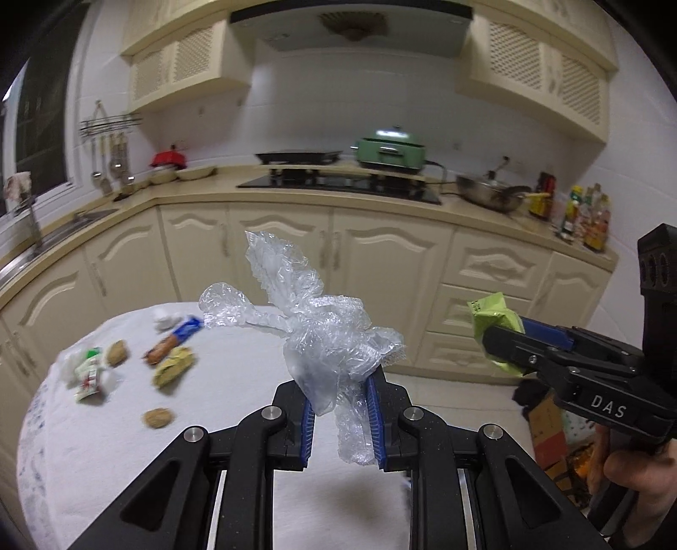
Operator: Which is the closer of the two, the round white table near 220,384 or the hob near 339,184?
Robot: The round white table.
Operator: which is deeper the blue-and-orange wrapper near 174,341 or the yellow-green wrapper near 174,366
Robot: The blue-and-orange wrapper.
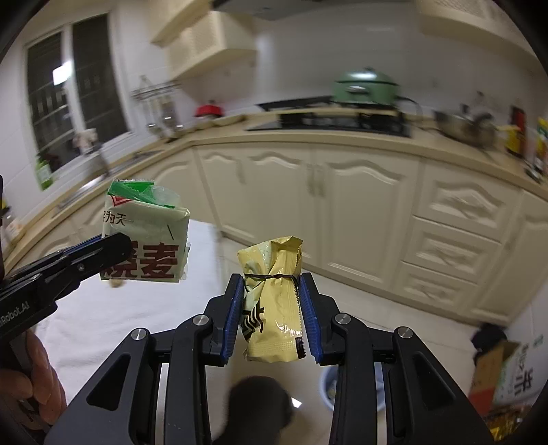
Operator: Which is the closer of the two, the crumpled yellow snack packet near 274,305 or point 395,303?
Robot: The crumpled yellow snack packet near 274,305.
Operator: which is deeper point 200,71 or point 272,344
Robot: Point 200,71.
